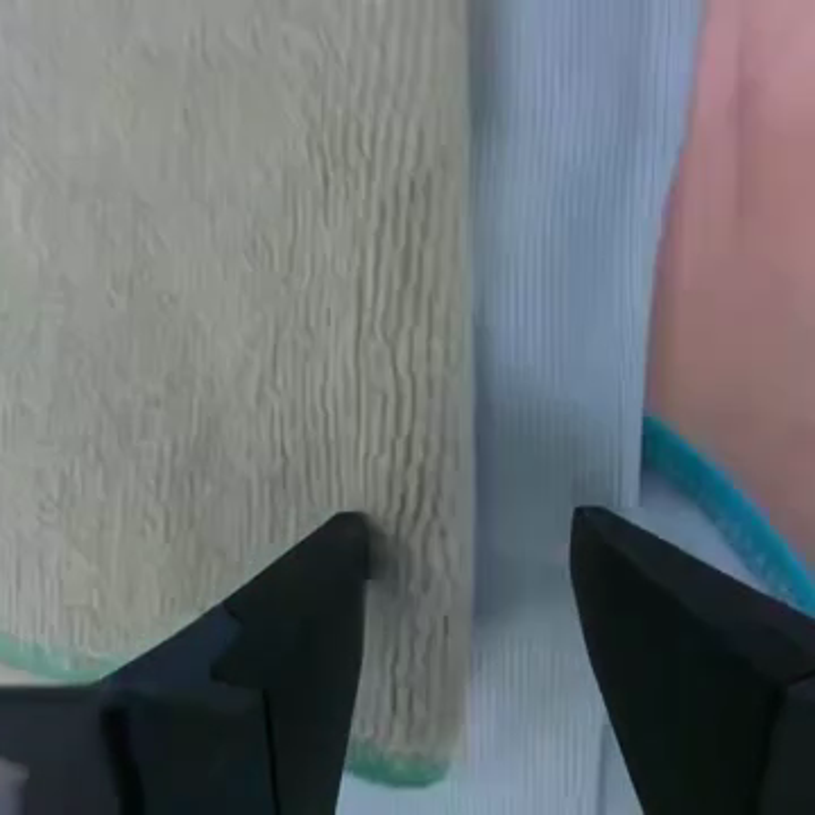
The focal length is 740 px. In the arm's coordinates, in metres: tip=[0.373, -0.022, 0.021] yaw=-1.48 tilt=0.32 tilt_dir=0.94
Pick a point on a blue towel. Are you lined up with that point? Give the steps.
Blue towel: at (573, 227)
Spot straight below the gripper: (476, 518)
Offset right in the picture ≈ 0.014 m
Offset up in the picture ≈ 0.048 m
Picture right, in the arm's axes = (cos(yaw), sin(yaw)) = (cos(-1.48), sin(-1.48)) = (0.091, -0.996)
Picture up, in the arm's axes = (-sin(yaw), cos(yaw)) = (0.996, 0.091)
Move = offset right × picture right + offset up × picture up = 0.014 × (0.091, -0.996) + 0.048 × (0.996, 0.091) = (0.049, -0.010) m
Goal = tip + move = (0.373, -0.022) + (0.049, -0.010) = (0.422, -0.032) m
Distance to move = √(0.049² + (-0.010)²) = 0.050 m
Lined up (within 0.02 m)? 0.050 ≥ 0.02, so no
